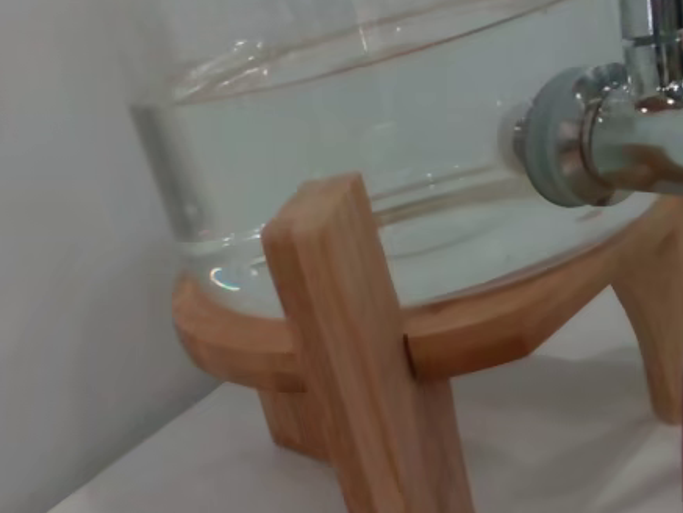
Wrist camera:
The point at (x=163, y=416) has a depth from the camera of 44.6 cm.
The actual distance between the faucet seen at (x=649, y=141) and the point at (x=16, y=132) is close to 26.3 cm.
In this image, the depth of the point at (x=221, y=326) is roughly 25.3 cm.
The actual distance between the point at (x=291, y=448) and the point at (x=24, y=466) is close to 11.1 cm.
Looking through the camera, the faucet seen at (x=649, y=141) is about 20.3 cm away.
